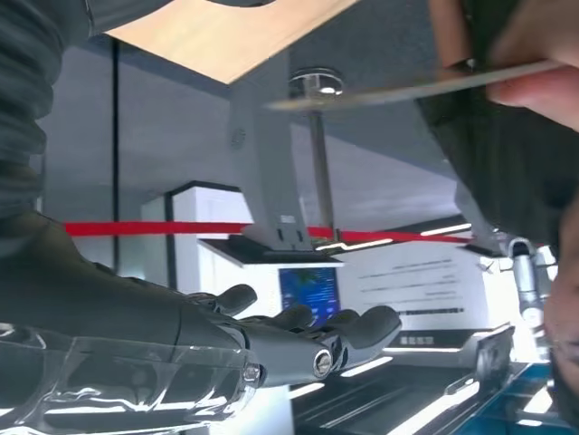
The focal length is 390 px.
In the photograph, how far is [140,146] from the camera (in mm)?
2613

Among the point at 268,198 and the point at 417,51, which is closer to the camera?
the point at 268,198

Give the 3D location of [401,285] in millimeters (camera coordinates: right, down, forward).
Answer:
(2070, 1245, 7106)

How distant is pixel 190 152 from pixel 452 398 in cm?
350.3

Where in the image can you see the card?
(409, 88)

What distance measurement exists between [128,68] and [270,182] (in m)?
0.968

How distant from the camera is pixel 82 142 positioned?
8.053 feet

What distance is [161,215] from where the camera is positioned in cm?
374.2

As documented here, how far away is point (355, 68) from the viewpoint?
2099 millimetres

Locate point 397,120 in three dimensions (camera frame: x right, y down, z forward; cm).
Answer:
(78.4, -69.7, 279.4)

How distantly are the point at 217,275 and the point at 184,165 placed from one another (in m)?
1.012

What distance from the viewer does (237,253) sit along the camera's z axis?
131.7cm

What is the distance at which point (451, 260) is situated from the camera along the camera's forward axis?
6525mm

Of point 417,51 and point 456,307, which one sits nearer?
point 417,51

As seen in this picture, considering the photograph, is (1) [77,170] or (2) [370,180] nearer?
(1) [77,170]

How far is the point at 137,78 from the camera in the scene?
193.2 cm

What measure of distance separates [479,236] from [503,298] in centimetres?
345.1

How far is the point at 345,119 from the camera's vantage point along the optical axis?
267.8cm
